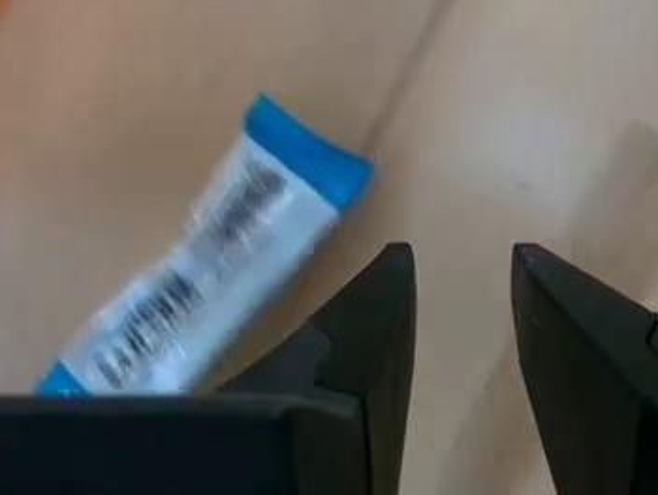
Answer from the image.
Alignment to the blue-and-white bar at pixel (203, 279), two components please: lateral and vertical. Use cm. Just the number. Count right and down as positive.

[-5.9, 2.0]

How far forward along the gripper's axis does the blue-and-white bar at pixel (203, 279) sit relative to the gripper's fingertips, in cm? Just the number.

2.9

